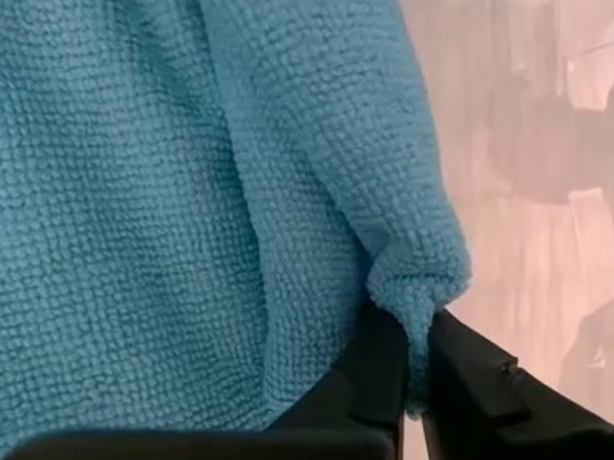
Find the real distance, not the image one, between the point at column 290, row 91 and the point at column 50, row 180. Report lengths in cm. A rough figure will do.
Approximately 5 cm.

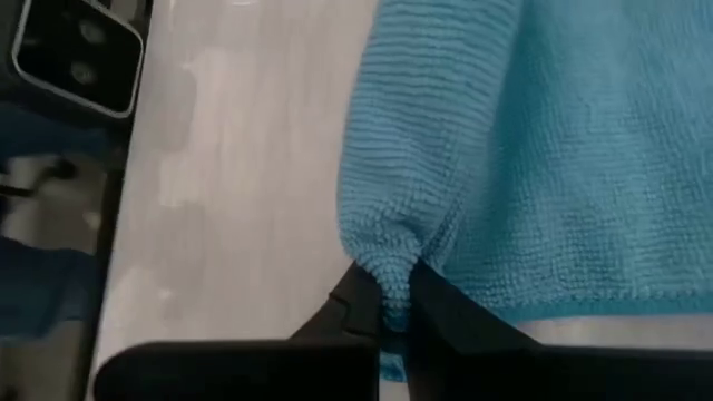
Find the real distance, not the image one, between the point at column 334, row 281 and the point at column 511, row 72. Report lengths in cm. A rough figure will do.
Approximately 9 cm.

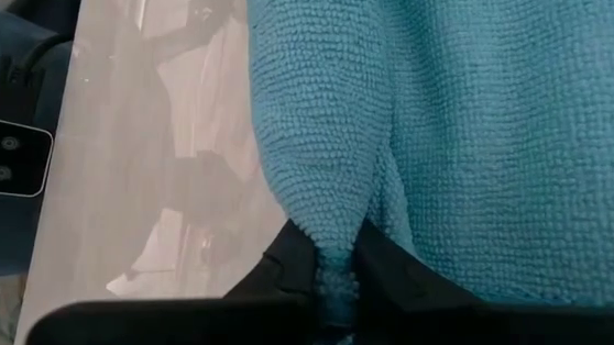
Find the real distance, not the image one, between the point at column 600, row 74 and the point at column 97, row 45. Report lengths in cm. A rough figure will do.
Approximately 25 cm.

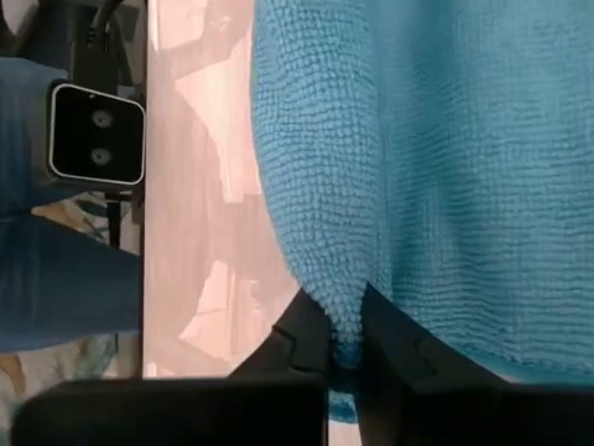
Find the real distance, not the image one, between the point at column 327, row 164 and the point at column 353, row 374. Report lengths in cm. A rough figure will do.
Approximately 5 cm.

